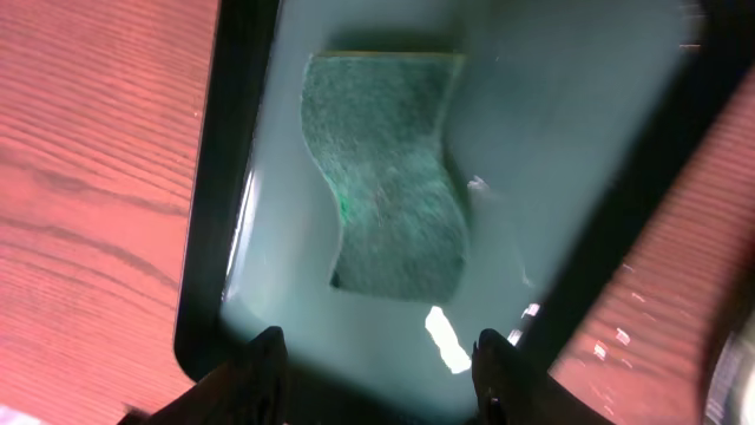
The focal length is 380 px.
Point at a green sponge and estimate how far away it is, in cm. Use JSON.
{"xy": [389, 176], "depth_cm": 17.3}
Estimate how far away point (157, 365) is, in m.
0.292
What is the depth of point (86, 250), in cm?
26.8
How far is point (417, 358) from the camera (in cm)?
23.2
